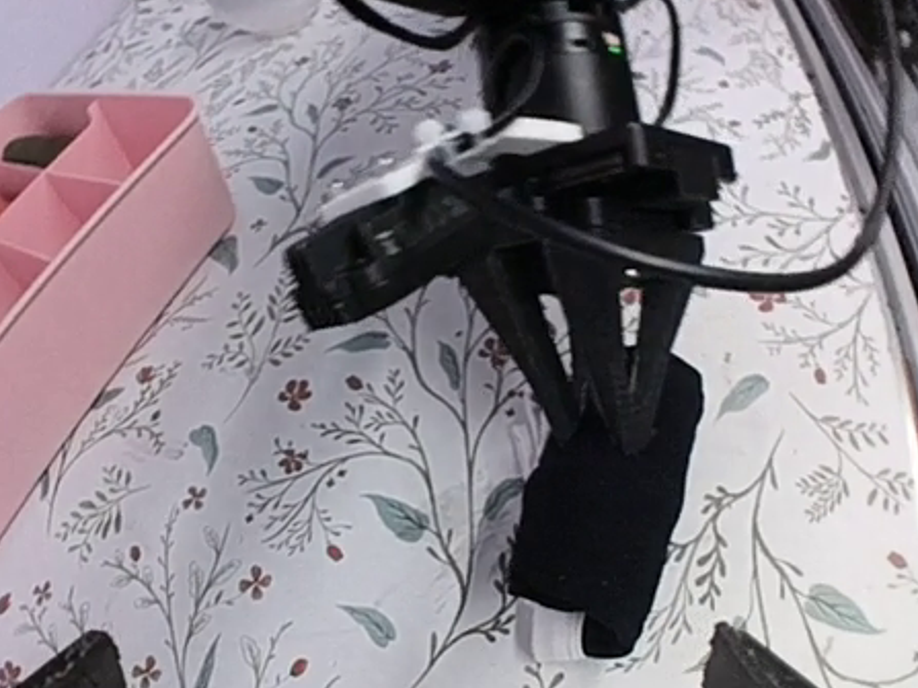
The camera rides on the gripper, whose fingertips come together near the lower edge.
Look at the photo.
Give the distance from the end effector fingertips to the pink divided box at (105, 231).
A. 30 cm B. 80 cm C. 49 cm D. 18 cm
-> A
